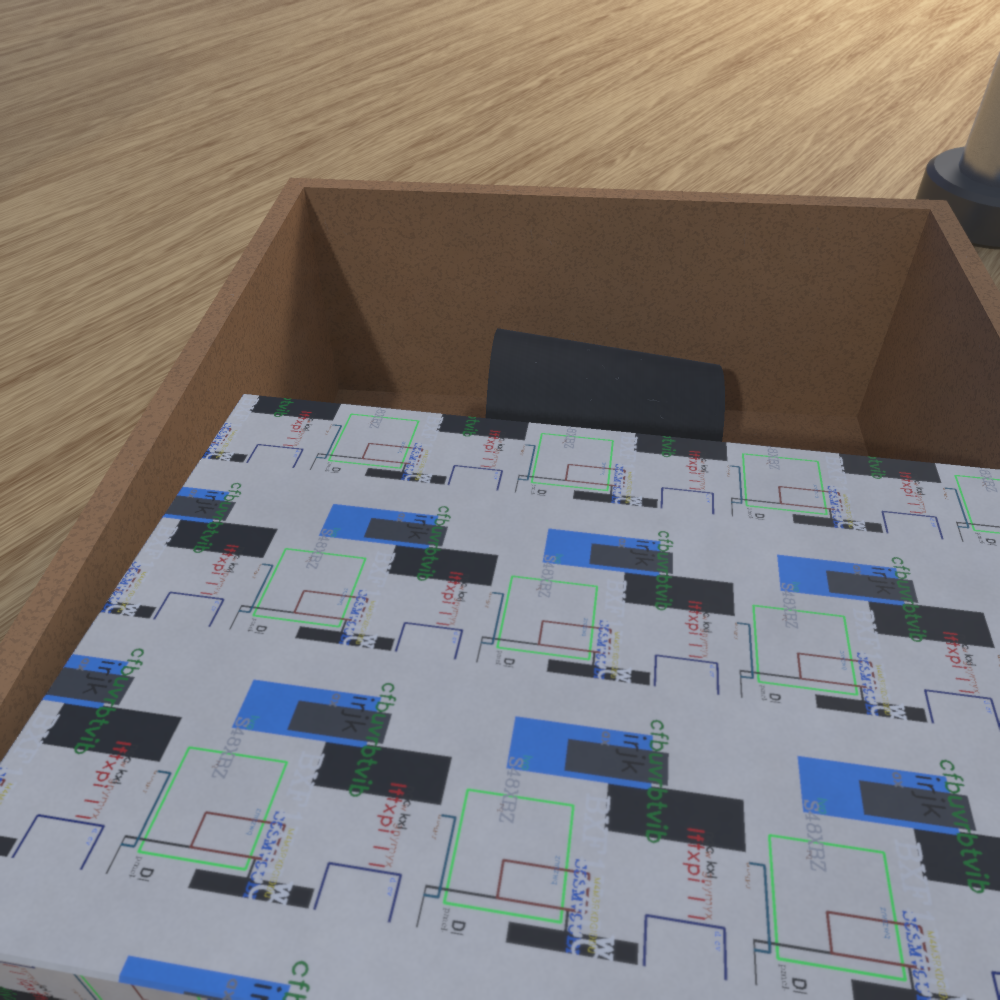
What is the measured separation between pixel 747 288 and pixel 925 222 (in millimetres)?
80

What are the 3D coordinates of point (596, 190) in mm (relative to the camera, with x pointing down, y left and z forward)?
(-142, -44, 400)

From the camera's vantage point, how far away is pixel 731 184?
673 millimetres

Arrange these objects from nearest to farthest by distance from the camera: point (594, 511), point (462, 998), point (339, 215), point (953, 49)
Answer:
1. point (462, 998)
2. point (594, 511)
3. point (339, 215)
4. point (953, 49)

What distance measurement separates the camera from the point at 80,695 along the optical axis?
0.596ft

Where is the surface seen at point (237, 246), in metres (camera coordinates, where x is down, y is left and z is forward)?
(-0.177, 0.184, 0.611)

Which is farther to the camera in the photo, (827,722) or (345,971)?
(827,722)

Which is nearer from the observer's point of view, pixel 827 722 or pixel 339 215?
pixel 827 722

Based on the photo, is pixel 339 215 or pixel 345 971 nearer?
pixel 345 971

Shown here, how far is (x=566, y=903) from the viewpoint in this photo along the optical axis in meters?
0.150

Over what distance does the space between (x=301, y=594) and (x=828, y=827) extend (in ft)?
0.395

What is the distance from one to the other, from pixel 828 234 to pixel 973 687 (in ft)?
0.889

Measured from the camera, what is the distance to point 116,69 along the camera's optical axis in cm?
87.1

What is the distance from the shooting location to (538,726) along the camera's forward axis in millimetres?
176

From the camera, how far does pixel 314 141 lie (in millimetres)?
740

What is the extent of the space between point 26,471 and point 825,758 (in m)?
0.416

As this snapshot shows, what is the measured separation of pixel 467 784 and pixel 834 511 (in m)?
0.120

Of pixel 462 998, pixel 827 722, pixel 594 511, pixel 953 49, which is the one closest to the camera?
pixel 462 998

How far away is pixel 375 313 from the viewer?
0.451m

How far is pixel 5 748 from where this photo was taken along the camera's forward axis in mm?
211

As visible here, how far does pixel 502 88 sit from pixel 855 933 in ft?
2.691

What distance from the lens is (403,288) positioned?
1.439 feet

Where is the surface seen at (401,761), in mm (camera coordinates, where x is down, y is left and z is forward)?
(51, 19, 170)
